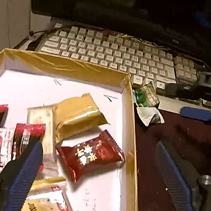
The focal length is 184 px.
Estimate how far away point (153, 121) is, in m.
0.29
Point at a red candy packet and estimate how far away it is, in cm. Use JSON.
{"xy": [89, 153], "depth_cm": 19.7}
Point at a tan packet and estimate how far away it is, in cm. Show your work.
Pixel: (77, 113)
Edges: (53, 125), (97, 106)
Size in pixels = sqrt((97 - 53)**2 + (125 - 106)**2) = 48 px
Actual size ~ 6.2 cm
Distance from the camera = focal length * actual size / size in pixels = 184 * 6.2 / 48 = 23.8 cm
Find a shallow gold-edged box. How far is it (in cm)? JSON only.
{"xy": [133, 137], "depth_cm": 21.5}
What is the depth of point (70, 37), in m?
0.37
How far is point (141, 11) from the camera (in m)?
0.36
